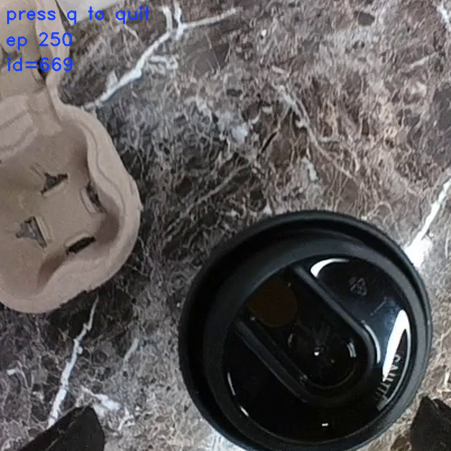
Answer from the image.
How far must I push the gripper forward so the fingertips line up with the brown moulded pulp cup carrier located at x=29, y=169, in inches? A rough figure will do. roughly 5 inches
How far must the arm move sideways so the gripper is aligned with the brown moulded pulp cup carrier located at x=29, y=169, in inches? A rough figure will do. 5 inches to the left
